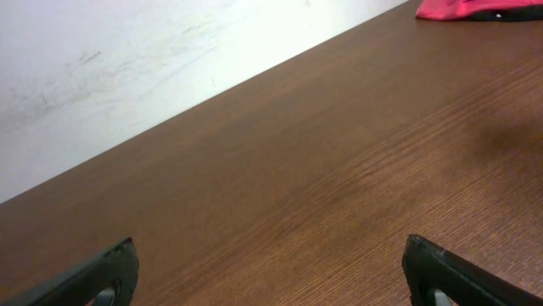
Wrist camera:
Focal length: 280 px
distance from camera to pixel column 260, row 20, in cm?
Around 58 cm.
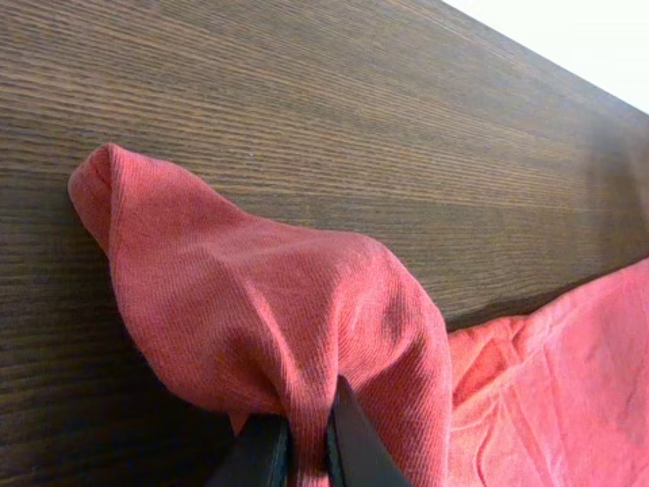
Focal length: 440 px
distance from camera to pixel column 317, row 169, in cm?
Around 19 cm.
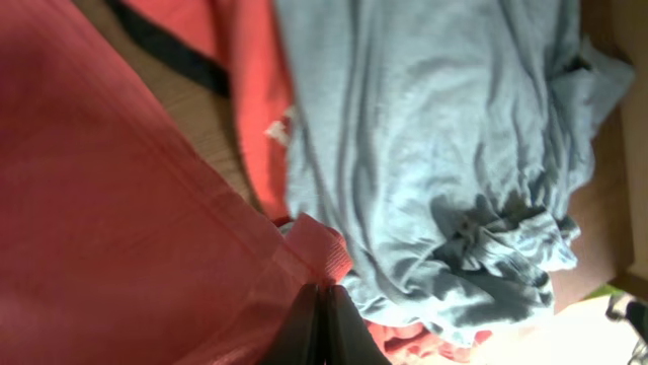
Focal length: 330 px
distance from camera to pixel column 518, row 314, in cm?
Around 27 cm.
